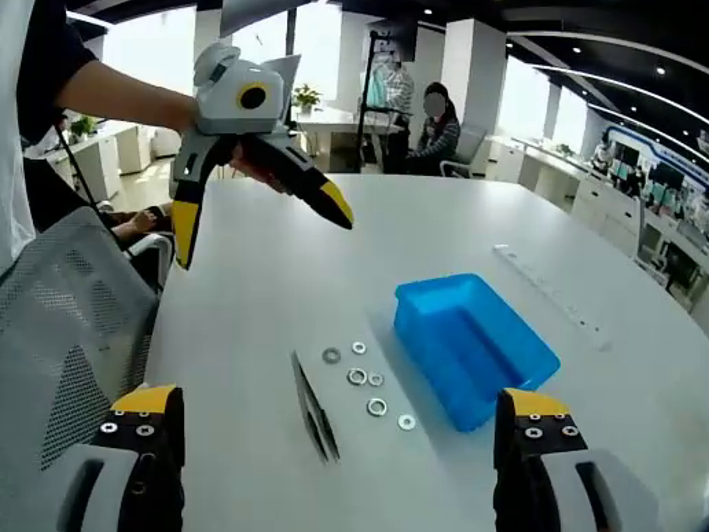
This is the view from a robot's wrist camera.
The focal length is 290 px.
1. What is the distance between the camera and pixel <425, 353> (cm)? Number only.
27.0
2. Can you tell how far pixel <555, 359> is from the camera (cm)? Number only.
23.0
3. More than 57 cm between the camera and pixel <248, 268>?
nope
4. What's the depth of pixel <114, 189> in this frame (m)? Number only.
2.448
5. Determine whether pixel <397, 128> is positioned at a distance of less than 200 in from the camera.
yep
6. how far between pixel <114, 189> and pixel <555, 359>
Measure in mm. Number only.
3848
